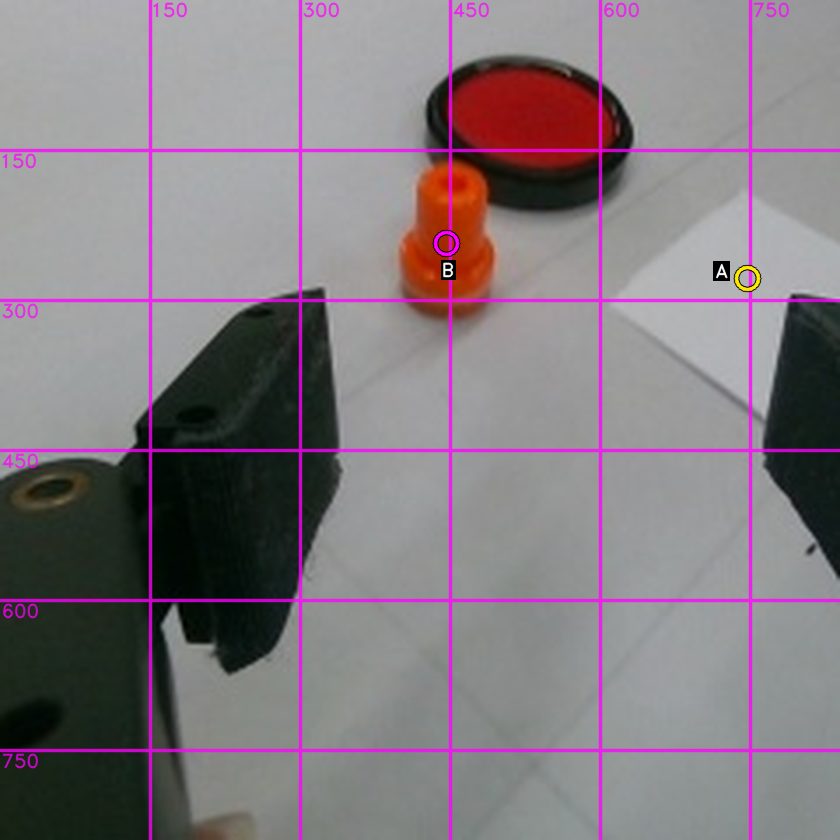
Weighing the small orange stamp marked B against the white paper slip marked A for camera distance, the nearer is the small orange stamp.
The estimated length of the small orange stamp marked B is 0.039 m.
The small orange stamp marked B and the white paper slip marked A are 0.097 m apart.
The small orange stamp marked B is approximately 0.023 m in width.
